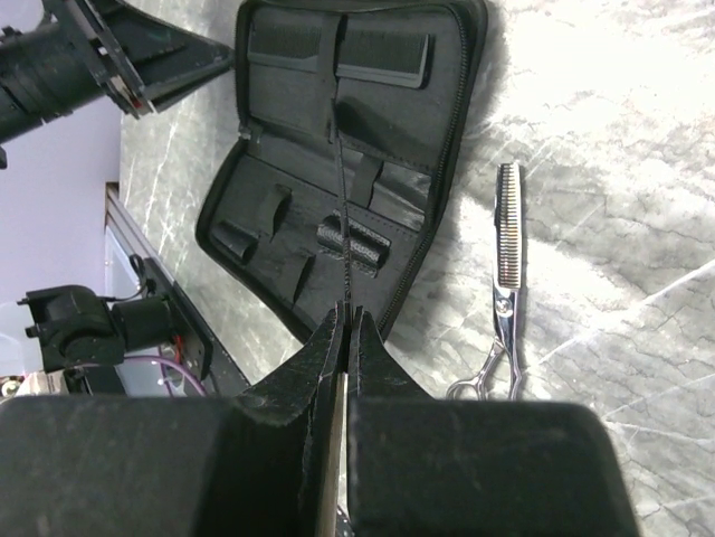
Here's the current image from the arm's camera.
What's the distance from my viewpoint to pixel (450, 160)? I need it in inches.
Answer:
~8.9 inches
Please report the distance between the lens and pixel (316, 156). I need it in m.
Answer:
~0.305 meters
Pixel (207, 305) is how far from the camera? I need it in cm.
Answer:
~49.4 centimeters
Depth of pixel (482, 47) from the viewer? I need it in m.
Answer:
~0.211 meters
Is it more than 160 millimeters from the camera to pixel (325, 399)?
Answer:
no
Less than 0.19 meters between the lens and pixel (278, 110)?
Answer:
no
